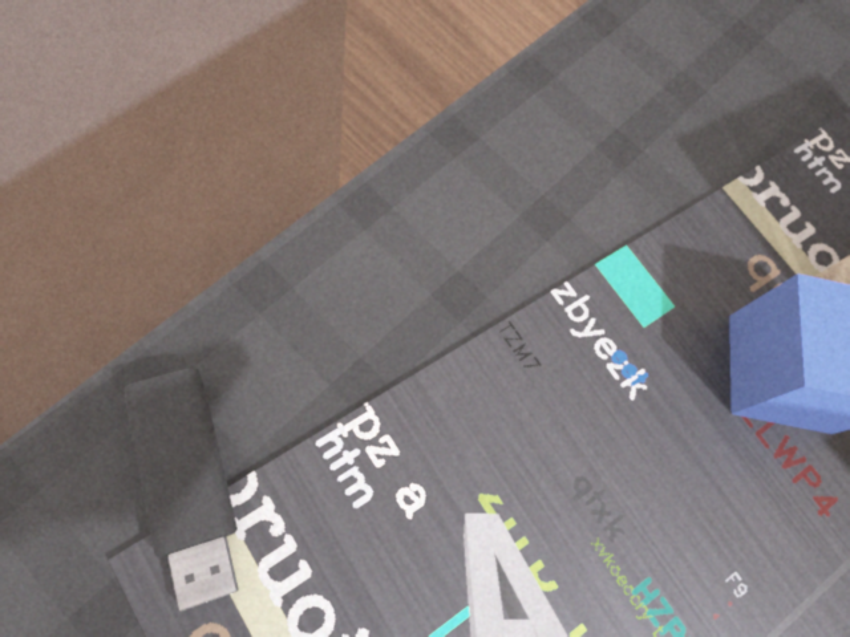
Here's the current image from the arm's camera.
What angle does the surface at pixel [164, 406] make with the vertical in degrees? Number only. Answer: 90
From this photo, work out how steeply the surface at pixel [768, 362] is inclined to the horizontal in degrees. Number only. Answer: 90
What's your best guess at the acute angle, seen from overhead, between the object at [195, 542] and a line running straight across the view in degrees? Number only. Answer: 71
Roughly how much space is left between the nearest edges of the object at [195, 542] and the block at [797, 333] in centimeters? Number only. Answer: 13.1
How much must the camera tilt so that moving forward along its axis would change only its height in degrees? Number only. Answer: 22
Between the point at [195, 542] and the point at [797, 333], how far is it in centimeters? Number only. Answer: 14.6
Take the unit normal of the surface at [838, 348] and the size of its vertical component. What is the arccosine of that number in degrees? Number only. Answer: 0
